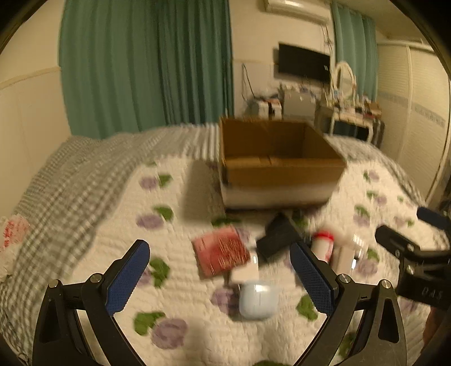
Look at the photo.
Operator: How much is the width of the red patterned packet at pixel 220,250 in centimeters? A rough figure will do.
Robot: 7 centimeters.
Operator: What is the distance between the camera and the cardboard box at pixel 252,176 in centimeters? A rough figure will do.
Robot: 24 centimeters.
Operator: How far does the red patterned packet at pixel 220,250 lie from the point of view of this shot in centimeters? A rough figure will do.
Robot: 23 centimeters.
